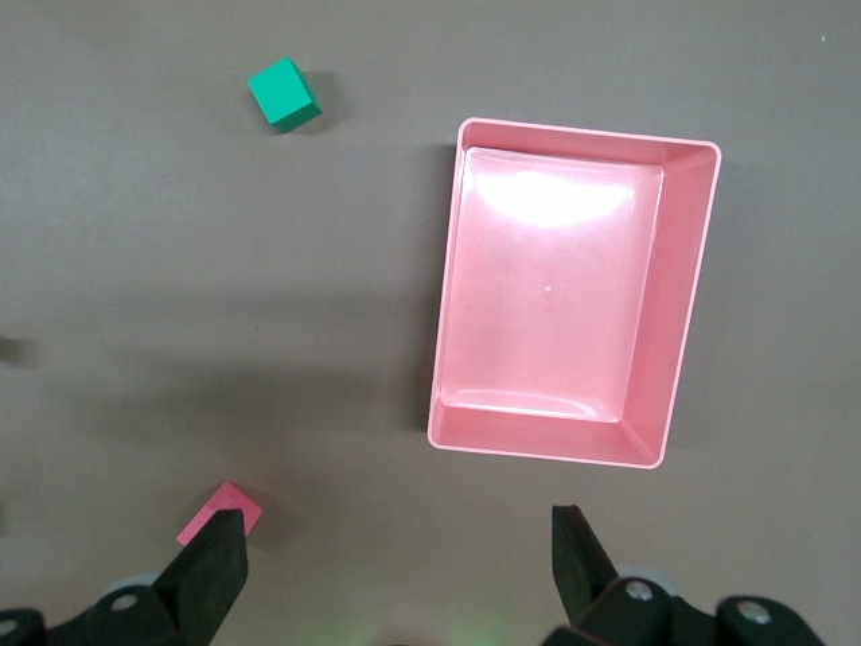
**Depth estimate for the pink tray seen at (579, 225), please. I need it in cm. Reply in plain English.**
In this image, the depth of the pink tray seen at (579, 225) is roughly 58.3 centimetres.

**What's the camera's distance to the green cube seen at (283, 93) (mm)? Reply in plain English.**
The estimated depth of the green cube seen at (283, 93) from the camera is 522 millimetres.

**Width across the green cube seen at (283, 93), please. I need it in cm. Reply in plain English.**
Width-wise, the green cube seen at (283, 93) comes in at 5.4 centimetres.

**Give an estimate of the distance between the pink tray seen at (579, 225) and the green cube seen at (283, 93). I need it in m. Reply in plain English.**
The real-world distance between the pink tray seen at (579, 225) and the green cube seen at (283, 93) is approximately 0.343 metres.

